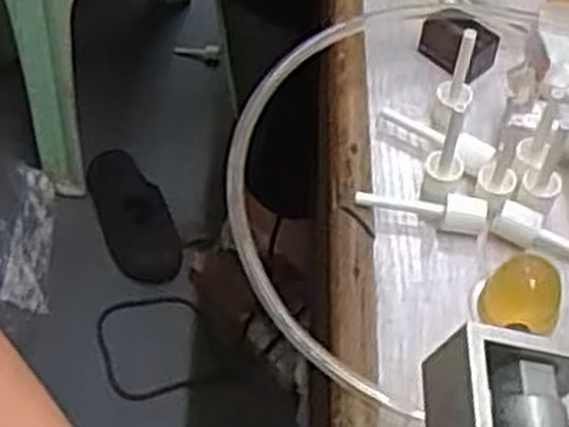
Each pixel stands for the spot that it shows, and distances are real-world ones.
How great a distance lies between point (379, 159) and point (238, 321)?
2.444 feet

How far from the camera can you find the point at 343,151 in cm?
49.7

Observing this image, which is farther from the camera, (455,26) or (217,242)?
(217,242)

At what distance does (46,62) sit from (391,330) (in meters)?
0.886

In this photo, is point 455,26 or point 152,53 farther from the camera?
point 152,53

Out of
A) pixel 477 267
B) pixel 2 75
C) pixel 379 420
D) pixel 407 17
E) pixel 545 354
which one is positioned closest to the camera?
pixel 545 354

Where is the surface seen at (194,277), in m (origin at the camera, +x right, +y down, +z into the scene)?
(-0.121, 0.085, 1.261)

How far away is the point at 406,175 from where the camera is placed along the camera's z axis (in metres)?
0.501

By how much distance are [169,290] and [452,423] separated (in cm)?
96.1

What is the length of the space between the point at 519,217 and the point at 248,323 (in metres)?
0.781

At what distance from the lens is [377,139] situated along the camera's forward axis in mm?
514

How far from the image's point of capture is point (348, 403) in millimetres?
413

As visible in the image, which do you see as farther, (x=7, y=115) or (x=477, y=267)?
(x=7, y=115)

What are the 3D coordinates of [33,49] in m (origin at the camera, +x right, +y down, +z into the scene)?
(-0.322, -0.211, 1.204)

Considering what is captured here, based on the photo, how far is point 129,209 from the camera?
4.209 feet

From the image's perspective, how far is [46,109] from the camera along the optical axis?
1.275 m

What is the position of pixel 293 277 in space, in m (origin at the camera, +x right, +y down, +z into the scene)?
(0.011, 0.081, 1.199)

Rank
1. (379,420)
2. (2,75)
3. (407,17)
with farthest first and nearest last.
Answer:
(2,75), (407,17), (379,420)

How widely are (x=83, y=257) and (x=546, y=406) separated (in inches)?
41.22

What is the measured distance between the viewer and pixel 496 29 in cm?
54.9

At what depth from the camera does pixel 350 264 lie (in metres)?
0.462

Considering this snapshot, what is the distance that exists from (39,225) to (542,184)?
0.519 metres

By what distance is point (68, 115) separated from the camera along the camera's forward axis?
1.266m
